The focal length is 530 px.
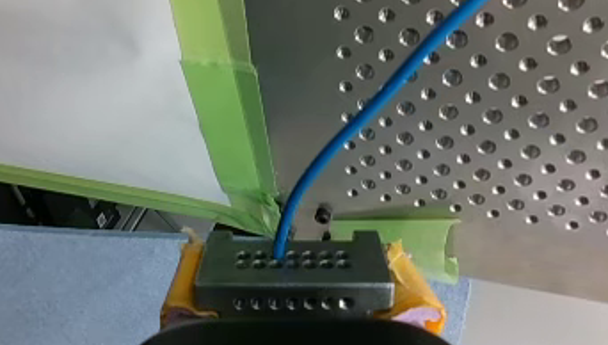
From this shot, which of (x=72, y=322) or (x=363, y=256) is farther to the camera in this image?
(x=72, y=322)

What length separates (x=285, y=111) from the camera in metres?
0.302

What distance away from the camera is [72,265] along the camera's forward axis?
1.434 ft

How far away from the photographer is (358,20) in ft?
0.809

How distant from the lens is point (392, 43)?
0.821ft

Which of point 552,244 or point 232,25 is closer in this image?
point 232,25

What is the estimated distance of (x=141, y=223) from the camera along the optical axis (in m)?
0.996

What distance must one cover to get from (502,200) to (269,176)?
0.141 m

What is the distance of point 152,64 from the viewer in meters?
0.304

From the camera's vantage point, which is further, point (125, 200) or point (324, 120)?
point (125, 200)

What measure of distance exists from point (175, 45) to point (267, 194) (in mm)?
121

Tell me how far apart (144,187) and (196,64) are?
148 mm

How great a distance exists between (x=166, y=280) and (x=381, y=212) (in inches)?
7.82

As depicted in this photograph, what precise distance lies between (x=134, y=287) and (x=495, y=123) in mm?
321

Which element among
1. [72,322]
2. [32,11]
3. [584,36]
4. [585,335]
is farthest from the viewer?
[585,335]

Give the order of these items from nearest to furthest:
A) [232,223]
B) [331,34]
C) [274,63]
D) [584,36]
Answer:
[584,36] < [331,34] < [274,63] < [232,223]

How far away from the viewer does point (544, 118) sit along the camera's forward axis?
259 millimetres

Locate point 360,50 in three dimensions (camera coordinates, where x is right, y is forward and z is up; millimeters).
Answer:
(27, 258, 58)

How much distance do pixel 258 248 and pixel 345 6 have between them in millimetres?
157

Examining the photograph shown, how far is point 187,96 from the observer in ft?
1.029

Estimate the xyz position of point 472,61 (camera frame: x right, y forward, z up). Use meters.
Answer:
(0.075, 0.246, 0.050)

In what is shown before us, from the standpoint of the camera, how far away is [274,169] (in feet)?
1.120

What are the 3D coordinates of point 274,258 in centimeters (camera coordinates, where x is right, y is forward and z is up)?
(-0.6, 11.5, -1.9)
